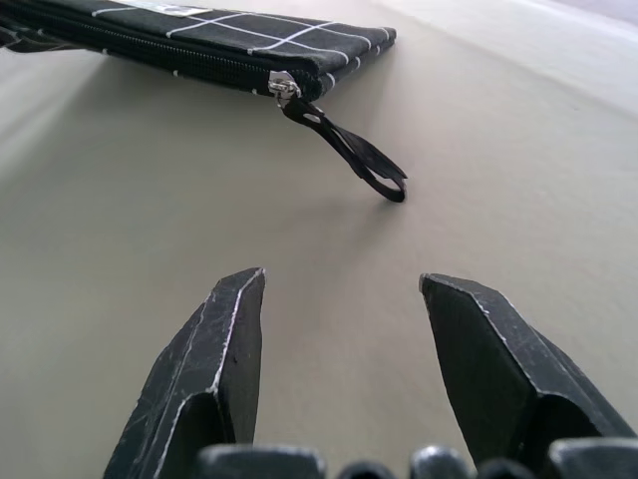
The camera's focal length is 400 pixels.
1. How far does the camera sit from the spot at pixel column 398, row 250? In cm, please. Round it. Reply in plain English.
The range from the camera to the spot at pixel column 398, row 250 is 16 cm.
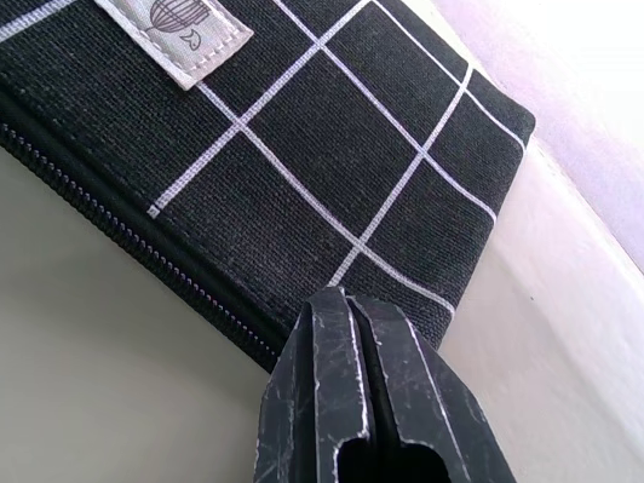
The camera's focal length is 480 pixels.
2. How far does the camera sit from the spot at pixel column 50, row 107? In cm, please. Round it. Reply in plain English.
The range from the camera to the spot at pixel column 50, row 107 is 9 cm.
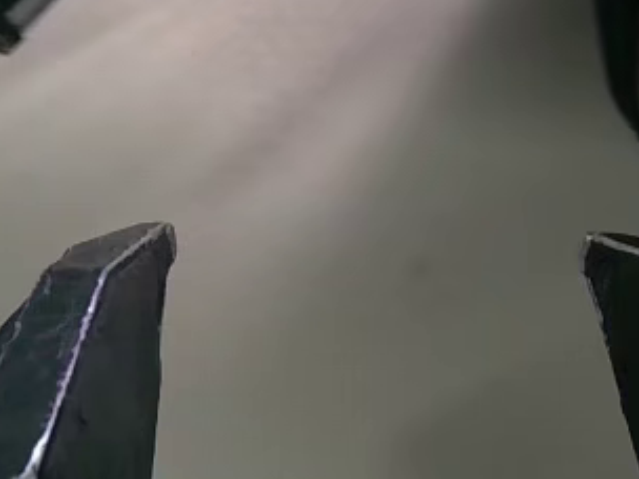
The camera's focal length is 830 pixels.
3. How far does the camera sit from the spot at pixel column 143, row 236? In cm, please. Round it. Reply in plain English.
The range from the camera to the spot at pixel column 143, row 236 is 9 cm.
